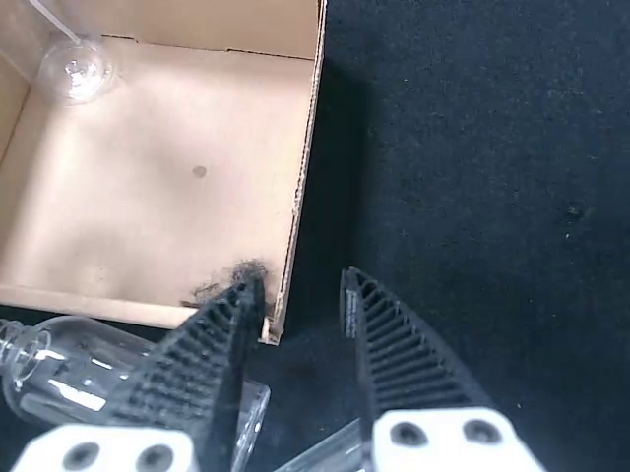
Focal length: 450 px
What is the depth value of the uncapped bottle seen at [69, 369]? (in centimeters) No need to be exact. 17 cm.
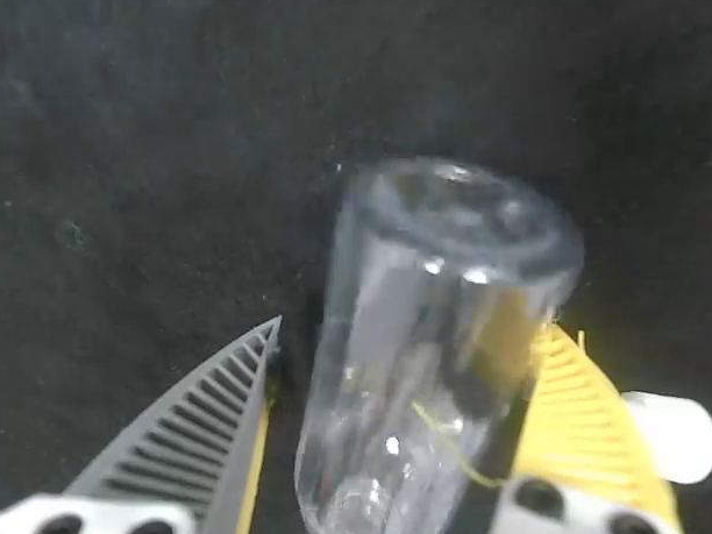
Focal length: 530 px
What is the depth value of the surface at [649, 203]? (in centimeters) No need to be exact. 13 cm.
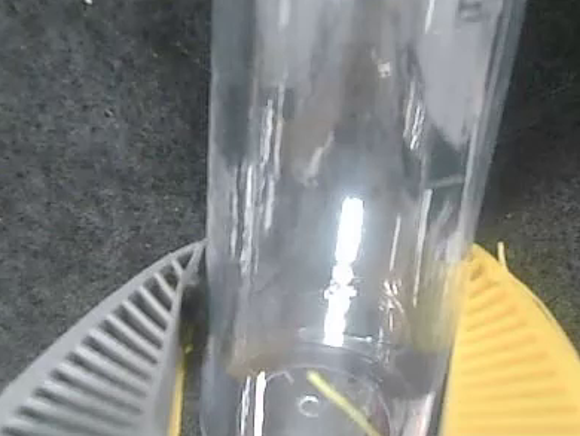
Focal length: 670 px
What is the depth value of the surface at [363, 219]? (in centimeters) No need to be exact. 10 cm.
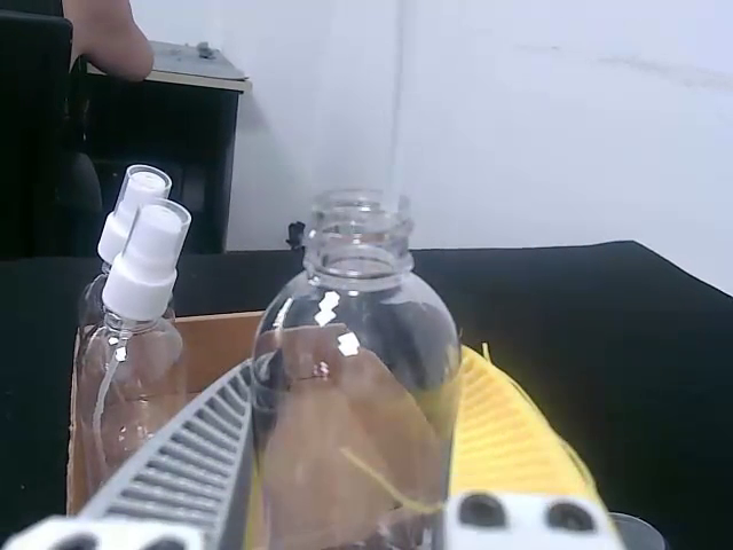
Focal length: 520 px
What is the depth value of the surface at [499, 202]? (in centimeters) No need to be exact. 101 cm.
